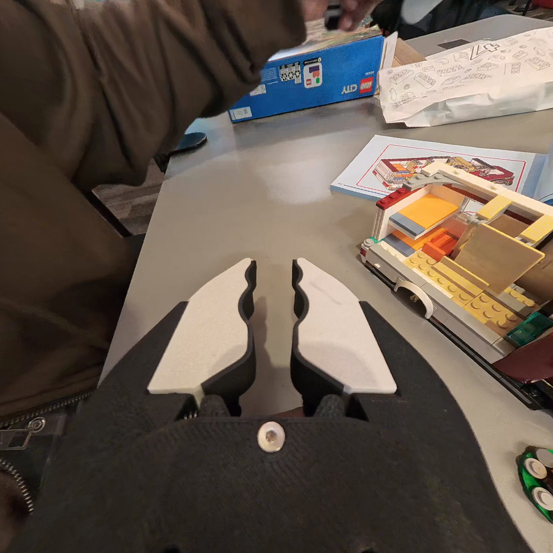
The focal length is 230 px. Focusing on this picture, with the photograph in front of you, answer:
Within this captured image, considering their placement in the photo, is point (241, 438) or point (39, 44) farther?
point (39, 44)

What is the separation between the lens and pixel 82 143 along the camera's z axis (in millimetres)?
260

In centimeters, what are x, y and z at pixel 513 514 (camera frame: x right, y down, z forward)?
(11.5, 11.5, 11.2)

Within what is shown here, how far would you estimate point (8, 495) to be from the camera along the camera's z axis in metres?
0.138

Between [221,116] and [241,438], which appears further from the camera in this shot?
[221,116]

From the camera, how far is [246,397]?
0.536 feet

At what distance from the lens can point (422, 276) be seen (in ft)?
0.559

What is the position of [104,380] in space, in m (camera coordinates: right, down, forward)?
(-0.048, 0.029, 0.065)

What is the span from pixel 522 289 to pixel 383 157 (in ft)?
0.693

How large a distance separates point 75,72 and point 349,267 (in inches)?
13.19

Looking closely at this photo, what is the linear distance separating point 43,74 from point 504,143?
492 mm

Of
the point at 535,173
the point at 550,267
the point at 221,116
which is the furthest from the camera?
the point at 221,116

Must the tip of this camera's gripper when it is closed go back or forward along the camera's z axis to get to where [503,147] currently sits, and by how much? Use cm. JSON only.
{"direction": "forward", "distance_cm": 12.2}

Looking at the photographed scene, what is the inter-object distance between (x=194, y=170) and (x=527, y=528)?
45.9 centimetres

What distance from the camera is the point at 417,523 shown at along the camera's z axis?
0.039 meters

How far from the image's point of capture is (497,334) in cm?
13.4

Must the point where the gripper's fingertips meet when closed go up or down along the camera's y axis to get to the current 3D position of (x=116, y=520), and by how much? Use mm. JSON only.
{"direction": "down", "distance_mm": 50}

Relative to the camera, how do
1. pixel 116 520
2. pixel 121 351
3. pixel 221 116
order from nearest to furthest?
1. pixel 116 520
2. pixel 121 351
3. pixel 221 116

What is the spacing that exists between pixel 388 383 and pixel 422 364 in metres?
0.014

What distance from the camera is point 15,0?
0.203 meters

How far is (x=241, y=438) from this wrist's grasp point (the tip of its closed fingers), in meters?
0.104

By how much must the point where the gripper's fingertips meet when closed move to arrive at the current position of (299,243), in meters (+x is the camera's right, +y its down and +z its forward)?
(0.024, -0.026, 0.094)

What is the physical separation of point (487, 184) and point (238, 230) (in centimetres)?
21.5

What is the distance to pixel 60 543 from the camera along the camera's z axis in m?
0.037

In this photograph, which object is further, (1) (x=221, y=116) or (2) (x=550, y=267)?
(1) (x=221, y=116)

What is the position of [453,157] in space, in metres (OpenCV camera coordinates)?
(0.204, -0.137, 0.266)

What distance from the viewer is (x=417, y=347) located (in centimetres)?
16.3
